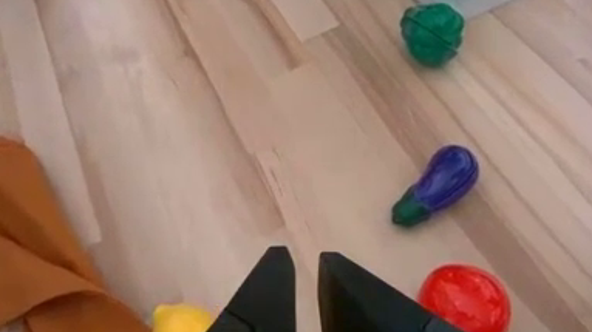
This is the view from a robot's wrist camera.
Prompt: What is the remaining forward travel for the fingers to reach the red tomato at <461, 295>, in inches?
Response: approx. 6.5 in

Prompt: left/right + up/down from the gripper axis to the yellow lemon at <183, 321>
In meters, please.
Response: left by 0.054 m, then down by 0.143 m

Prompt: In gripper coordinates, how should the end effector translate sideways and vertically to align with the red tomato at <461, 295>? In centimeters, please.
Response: right by 11.8 cm, then down by 11.3 cm

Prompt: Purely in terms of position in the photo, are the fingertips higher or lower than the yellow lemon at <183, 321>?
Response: higher

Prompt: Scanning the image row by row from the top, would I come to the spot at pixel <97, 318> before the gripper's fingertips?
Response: no

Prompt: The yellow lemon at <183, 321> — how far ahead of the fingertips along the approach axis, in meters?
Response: approx. 0.181 m

